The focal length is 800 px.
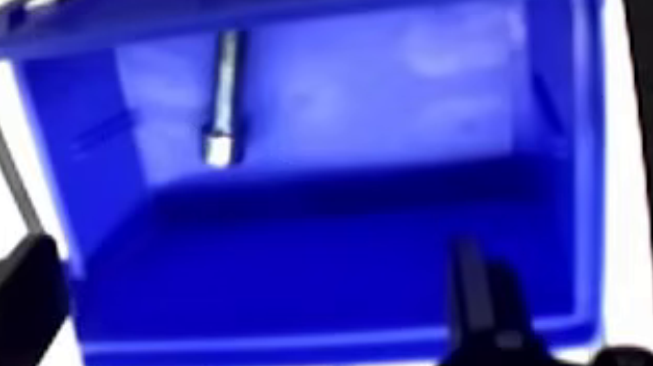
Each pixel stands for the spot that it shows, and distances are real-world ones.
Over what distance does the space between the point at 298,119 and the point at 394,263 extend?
5.8cm

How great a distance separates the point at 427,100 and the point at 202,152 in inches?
2.94

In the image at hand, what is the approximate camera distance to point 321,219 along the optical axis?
0.883 ft

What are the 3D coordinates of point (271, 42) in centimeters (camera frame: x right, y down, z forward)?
(-1.8, -4.5, 25.3)

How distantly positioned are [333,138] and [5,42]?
0.12 meters

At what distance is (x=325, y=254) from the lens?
252 mm

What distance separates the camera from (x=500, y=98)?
0.832 ft

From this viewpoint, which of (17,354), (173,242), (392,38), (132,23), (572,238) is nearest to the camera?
(17,354)

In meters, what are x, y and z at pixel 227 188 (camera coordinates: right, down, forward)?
(-0.034, 0.002, 0.277)

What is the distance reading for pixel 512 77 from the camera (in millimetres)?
250

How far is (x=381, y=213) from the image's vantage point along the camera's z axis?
267 mm

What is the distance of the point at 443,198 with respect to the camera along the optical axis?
268mm

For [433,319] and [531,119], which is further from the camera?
[531,119]

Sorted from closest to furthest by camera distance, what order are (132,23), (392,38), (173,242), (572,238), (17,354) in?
1. (17,354)
2. (132,23)
3. (572,238)
4. (392,38)
5. (173,242)

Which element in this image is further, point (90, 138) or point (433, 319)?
point (90, 138)

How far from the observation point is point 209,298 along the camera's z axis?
24.1cm

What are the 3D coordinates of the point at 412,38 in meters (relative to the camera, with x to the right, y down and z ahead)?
(0.027, -0.045, 0.248)

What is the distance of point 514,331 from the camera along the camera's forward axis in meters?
0.12

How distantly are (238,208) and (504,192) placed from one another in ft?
0.30

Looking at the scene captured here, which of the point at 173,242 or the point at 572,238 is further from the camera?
the point at 173,242

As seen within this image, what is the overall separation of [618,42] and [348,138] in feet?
0.31

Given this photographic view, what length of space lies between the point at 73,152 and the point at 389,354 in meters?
0.12

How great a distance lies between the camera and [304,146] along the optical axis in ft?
0.88
